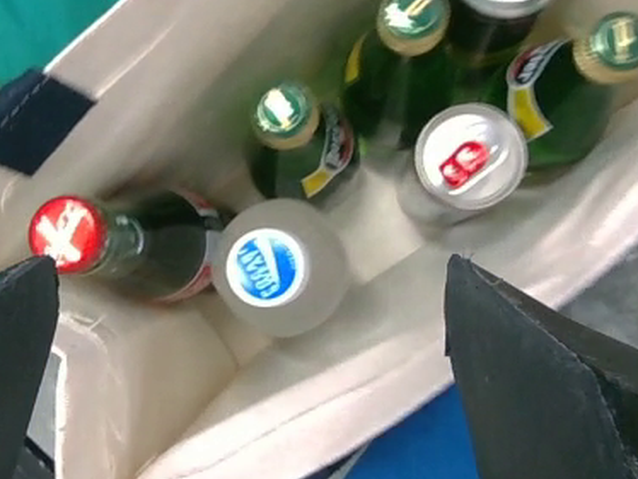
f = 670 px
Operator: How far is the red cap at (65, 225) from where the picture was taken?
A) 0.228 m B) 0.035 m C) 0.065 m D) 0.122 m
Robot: A
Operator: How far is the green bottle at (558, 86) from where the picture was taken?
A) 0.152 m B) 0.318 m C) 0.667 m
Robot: B
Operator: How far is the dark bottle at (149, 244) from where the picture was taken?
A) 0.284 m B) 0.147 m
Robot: A
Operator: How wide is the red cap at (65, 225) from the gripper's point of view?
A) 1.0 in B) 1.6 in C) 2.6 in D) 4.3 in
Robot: A
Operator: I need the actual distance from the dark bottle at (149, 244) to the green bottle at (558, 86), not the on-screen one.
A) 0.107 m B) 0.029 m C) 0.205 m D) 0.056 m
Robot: C
